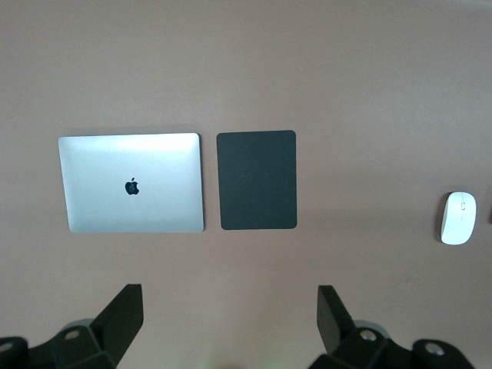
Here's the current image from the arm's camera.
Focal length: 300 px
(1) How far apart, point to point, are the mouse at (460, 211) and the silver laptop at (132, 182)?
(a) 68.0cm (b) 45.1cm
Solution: a
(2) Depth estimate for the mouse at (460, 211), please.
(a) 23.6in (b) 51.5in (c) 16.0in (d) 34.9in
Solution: a
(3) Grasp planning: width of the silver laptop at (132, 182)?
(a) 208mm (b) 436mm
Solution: a
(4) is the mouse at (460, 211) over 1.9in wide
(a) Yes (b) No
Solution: a
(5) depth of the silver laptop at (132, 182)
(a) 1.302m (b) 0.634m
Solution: b
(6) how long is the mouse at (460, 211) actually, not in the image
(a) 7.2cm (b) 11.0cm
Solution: b
